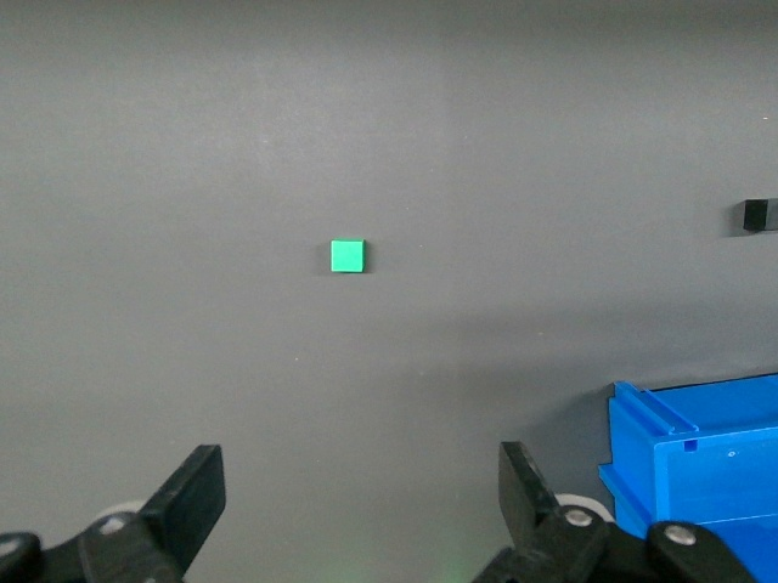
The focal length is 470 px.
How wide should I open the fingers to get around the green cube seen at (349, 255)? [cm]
Close to 4.3 centimeters.
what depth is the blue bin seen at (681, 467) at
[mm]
Approximately 619 millimeters.
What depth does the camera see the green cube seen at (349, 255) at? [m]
Close to 0.548 meters.
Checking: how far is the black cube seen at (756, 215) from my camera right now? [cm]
Depth: 54.0 centimeters.
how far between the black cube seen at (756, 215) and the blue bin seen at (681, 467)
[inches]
roughly 13.1 inches
